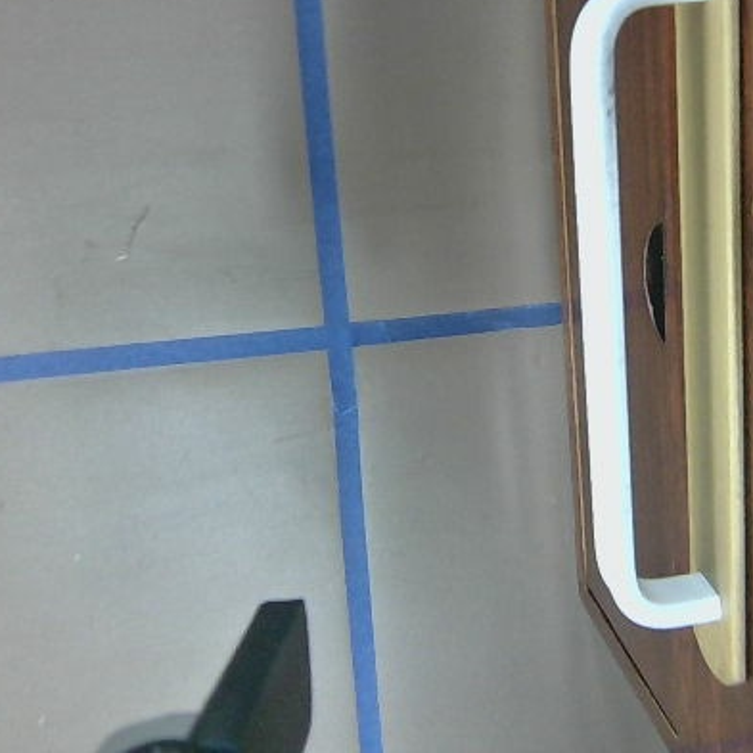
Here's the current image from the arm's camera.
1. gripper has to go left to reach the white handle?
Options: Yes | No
No
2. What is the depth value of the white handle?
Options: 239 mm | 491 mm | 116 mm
239 mm
